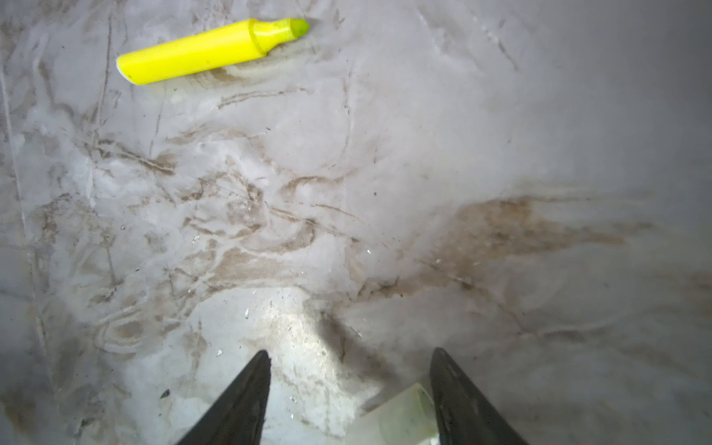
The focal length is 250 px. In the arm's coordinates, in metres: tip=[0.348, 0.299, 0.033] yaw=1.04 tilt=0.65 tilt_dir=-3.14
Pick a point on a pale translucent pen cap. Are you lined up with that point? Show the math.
Pale translucent pen cap: pixel (401, 418)
Where the gripper would land if it went straight down: (359, 347)
Offset right in the picture: about 0.017 m
Offset up in the picture: about -0.023 m
Picture right, in the arm's axes = (cos(yaw), sin(yaw)) = (cos(1.04), sin(1.04)) = (0.506, 0.862)
Picture up, in the arm's axes = (-sin(yaw), cos(yaw)) = (-0.862, 0.506)
Move = offset right * picture right + offset up * picture up = 0.017 * (0.506, 0.862) + (-0.023) * (-0.862, 0.506) = (0.028, 0.003) m
Goal = tip + move = (0.348, 0.299) + (0.028, 0.003) = (0.376, 0.302) m
Length of the move = sqrt(0.028^2 + 0.003^2) = 0.028 m
Lined up (within 0.02 m)? 0.028 >= 0.02, so no
